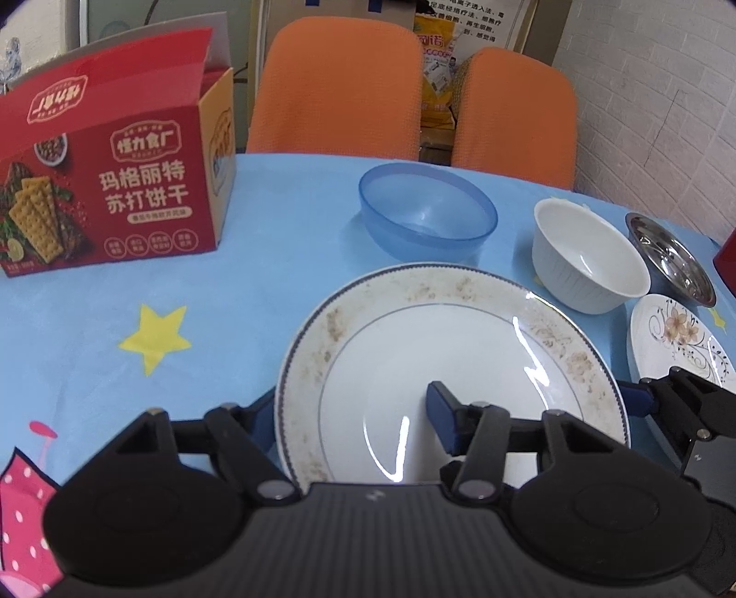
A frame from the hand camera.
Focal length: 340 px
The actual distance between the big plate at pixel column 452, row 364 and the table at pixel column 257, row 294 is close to 124 millimeters.
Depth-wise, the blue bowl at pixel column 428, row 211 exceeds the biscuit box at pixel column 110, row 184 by 125 millimeters.
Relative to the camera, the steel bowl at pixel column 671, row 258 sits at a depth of 299 millimeters.
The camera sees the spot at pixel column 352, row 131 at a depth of 664 millimeters.
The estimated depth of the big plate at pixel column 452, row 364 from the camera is 179 millimeters.
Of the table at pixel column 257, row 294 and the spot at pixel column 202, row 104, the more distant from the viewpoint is the table at pixel column 257, row 294.
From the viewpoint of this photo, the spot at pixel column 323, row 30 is 542 millimeters away.
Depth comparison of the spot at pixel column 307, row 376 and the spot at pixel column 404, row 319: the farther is the spot at pixel column 404, row 319.
